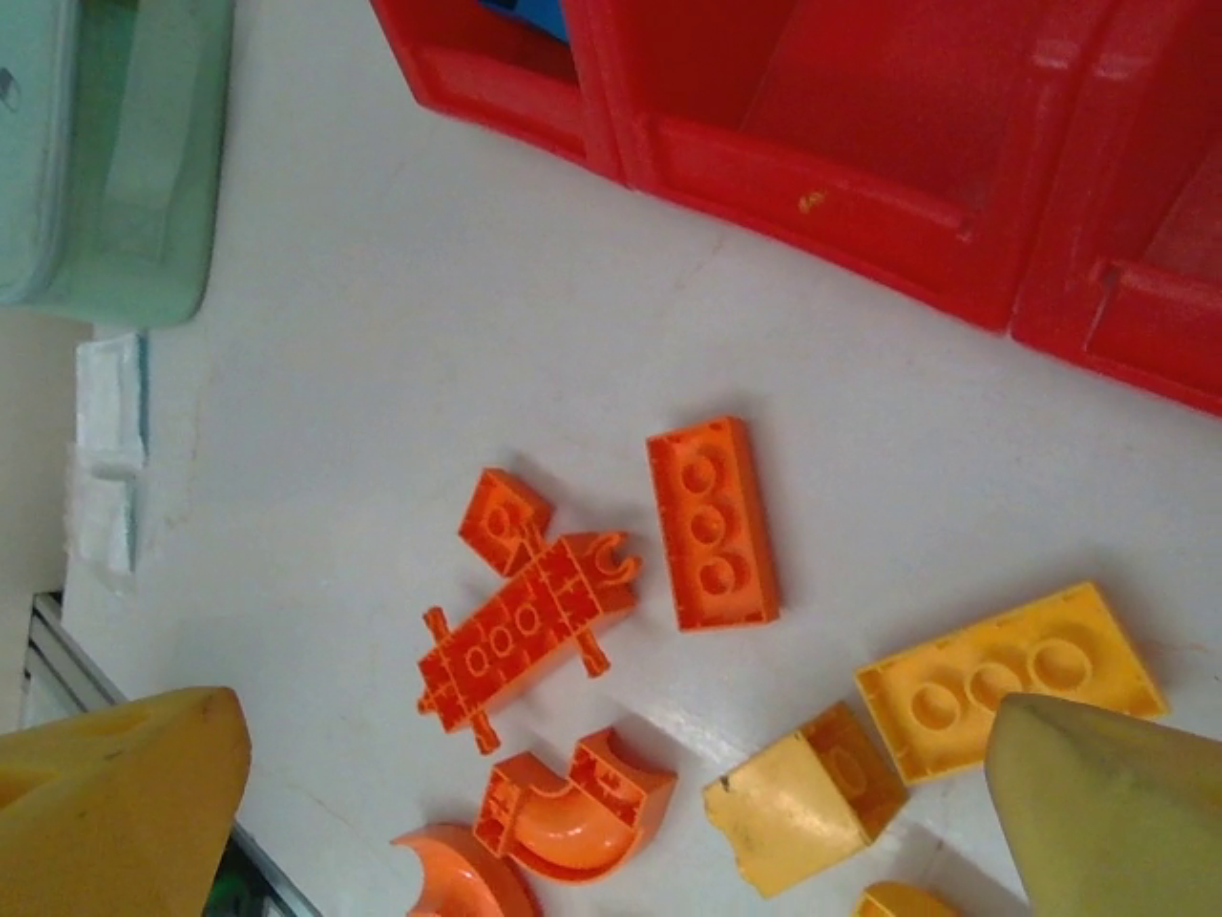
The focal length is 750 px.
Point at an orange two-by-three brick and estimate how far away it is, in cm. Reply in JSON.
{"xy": [715, 533], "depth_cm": 23.8}
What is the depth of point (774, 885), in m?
0.20
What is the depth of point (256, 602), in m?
0.43
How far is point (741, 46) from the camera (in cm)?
22.4
